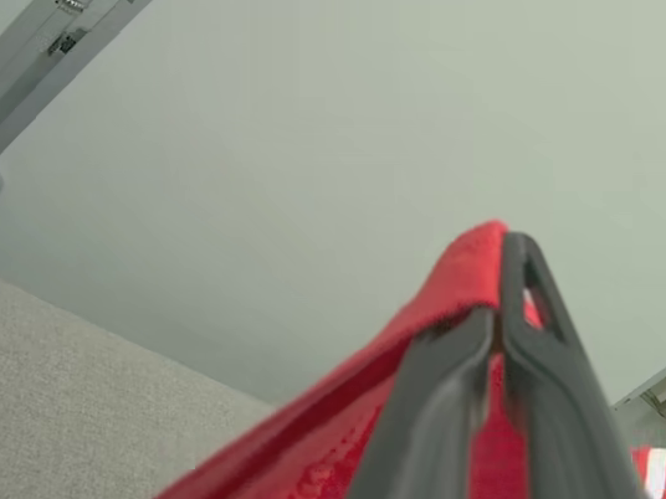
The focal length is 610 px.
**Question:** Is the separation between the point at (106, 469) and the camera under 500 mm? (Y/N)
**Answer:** Y

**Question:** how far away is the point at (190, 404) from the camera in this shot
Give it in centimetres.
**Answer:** 43.4 cm

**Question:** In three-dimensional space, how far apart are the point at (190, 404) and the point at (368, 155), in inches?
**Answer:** 13.7 in

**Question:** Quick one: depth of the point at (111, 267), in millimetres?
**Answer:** 731 mm

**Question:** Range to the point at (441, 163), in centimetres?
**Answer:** 69.7 cm

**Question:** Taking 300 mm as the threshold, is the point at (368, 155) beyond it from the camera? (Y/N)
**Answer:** Y

